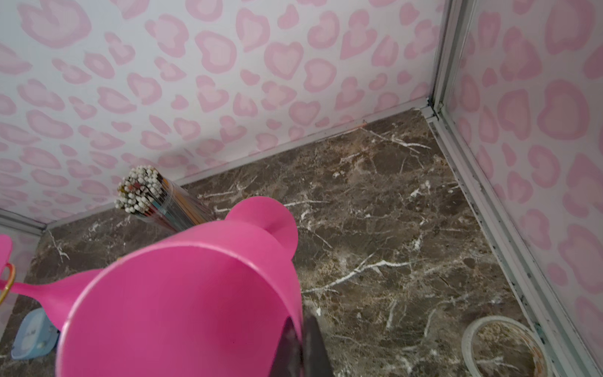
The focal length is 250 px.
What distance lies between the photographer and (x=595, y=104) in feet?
0.896

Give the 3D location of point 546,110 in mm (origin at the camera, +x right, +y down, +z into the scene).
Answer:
(322, -97, 332)

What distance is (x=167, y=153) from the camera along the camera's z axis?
0.611 meters

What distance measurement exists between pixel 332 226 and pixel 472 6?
0.415 metres

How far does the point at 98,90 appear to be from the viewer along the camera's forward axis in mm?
463

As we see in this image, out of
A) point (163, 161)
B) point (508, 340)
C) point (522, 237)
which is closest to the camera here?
point (508, 340)

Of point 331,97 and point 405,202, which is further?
point 331,97

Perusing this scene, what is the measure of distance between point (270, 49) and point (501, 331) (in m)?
0.546

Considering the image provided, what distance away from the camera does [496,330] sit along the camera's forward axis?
355 mm

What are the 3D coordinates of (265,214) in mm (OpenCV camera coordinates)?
(-34, 22, 232)

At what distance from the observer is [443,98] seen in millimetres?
557

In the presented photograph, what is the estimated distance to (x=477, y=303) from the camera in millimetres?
374

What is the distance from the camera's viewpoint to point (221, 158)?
65.5 centimetres

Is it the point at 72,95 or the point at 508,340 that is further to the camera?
the point at 72,95

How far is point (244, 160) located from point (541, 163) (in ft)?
1.847

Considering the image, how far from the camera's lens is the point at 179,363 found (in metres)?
0.110

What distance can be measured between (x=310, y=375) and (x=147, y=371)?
0.078 metres
